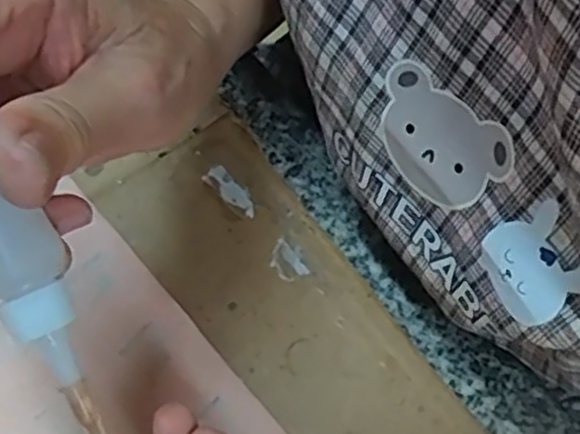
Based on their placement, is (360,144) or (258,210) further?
(258,210)

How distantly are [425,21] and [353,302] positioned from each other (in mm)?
123

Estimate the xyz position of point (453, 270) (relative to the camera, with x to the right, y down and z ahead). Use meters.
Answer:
(0.056, 0.018, 0.243)

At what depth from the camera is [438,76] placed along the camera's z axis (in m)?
0.23

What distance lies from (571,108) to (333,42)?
0.348 ft

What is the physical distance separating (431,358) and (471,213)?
3.40 inches

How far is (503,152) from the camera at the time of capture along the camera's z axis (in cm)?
21.5

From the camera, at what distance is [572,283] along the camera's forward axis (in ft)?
0.67

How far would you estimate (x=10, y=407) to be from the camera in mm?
289

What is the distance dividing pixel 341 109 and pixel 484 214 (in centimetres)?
6.8

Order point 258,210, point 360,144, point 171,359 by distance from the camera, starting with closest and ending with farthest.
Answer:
point 360,144, point 171,359, point 258,210

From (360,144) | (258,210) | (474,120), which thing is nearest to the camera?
(474,120)

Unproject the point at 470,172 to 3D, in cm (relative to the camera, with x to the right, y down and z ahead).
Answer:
(5.7, -1.4, 22.6)

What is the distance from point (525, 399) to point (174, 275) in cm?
15.3

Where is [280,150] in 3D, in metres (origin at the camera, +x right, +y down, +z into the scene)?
(-0.004, -0.031, 0.346)

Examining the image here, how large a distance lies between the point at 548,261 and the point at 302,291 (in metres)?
0.12

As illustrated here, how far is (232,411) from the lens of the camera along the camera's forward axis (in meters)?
0.28

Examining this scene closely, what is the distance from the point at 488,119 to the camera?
217 millimetres

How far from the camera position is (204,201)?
12.87 inches

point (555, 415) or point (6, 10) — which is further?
point (555, 415)

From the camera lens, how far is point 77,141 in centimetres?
17.8

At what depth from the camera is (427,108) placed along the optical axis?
233 millimetres

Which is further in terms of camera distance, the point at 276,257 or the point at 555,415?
the point at 276,257
